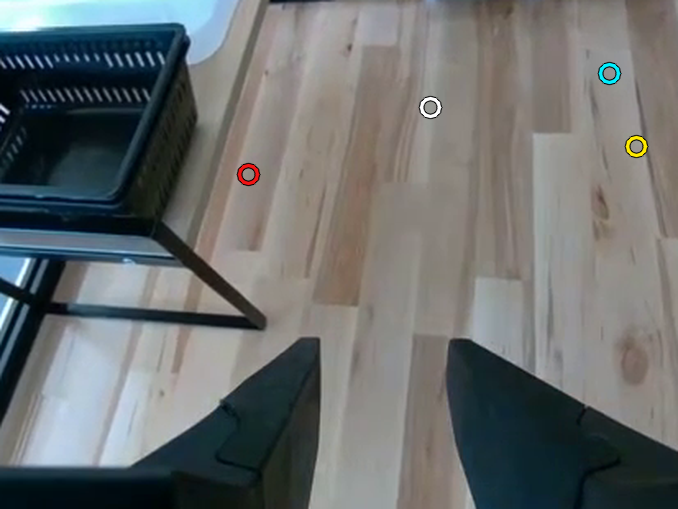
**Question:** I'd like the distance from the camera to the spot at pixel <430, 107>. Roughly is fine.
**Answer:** 0.50 metres.

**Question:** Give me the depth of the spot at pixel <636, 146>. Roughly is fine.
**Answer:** 0.44 metres.

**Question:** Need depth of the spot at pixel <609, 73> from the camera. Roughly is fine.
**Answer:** 0.48 metres.

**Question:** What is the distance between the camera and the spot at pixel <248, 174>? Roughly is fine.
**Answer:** 0.50 metres.

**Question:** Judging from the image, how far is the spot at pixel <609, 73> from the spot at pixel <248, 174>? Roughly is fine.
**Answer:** 0.34 metres.

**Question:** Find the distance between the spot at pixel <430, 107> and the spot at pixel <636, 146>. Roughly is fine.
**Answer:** 0.18 metres.

